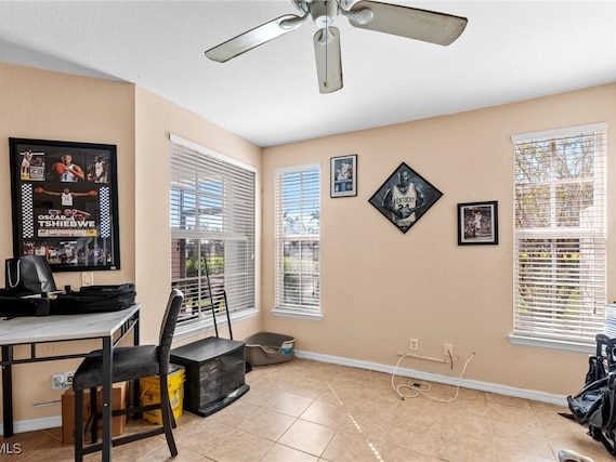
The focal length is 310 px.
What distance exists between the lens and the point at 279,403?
2.62m

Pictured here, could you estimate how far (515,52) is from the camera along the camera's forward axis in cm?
212

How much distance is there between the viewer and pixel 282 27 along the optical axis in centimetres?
137

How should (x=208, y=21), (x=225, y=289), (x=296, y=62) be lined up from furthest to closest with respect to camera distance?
(x=225, y=289), (x=296, y=62), (x=208, y=21)

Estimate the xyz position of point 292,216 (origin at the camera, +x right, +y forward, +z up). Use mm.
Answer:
(-197, 3915, 175)

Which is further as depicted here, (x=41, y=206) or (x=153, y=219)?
(x=153, y=219)

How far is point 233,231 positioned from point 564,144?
3212 millimetres

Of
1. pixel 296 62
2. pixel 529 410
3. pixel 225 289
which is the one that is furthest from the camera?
pixel 225 289

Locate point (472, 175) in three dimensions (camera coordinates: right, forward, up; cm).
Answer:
(153, 301, 51)

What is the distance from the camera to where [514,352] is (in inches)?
111

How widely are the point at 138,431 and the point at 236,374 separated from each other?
839 mm

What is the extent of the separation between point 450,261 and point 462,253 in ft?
0.41

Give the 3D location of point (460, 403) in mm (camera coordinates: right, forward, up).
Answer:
(1262, 2678, -1431)

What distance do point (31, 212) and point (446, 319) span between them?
3.55m

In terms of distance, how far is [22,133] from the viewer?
214 centimetres

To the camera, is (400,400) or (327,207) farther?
(327,207)

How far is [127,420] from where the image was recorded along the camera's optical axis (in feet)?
7.50

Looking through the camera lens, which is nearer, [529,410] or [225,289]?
[529,410]

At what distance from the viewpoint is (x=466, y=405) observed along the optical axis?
8.67 ft

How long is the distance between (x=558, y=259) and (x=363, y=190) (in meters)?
1.80

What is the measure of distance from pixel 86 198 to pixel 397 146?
288 cm

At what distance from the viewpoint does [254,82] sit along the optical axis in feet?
8.03

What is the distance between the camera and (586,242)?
2651 mm
